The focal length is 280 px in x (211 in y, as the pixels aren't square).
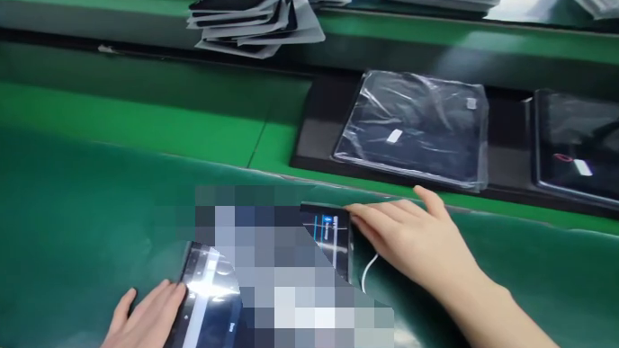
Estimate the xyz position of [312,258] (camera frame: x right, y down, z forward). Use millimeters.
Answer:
(4, 113, 294)

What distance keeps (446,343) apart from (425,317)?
0.031 metres

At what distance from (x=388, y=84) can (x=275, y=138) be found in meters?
0.202

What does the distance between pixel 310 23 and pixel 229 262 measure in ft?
1.937

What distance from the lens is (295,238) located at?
30.6 centimetres

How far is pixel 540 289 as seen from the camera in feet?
1.225

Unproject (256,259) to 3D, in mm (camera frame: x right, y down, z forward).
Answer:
(-50, 113, 276)

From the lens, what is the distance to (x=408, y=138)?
44.8 centimetres

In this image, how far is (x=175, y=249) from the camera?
28.0cm

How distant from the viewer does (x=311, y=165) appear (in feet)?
1.337

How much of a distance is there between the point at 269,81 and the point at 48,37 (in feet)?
1.683

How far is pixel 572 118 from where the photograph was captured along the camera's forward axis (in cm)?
55.1

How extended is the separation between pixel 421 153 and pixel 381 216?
6.23 inches

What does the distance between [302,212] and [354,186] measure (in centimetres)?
10.0

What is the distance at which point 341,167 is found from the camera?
16.04 inches

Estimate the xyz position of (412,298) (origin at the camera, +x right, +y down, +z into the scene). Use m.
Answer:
(0.103, 0.172, 0.324)

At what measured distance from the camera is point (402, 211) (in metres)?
0.320

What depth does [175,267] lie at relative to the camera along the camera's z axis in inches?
10.52
